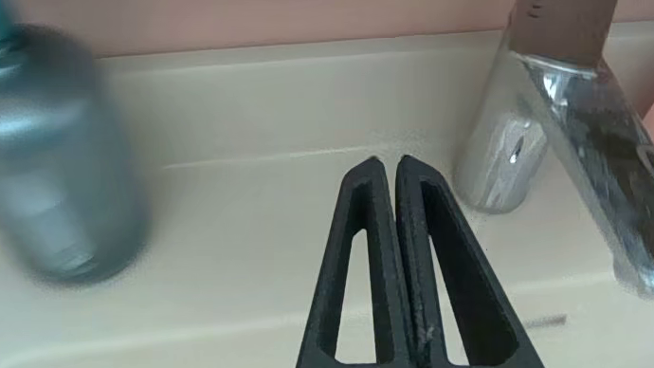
Looking through the camera, the point at <193, 265> is about 0.37 metres away.
When the point at <211, 268> and the faucet located at <581, 130> are compared by camera distance, the farther is the point at <211, 268>.
Out of the point at <255, 9> and the point at <452, 112>, closest to the camera is the point at <255, 9>.
The distance separating the point at <275, 367> and the faucet located at <581, 130> is roughly 0.22 metres.
The segment joining the point at <452, 112> and the point at <371, 57> has a length of 0.07 metres.
Going straight from the point at <255, 9> to the point at <211, 268> covers 0.15 metres.
The range from the camera to the point at <275, 367> is 0.36 metres.
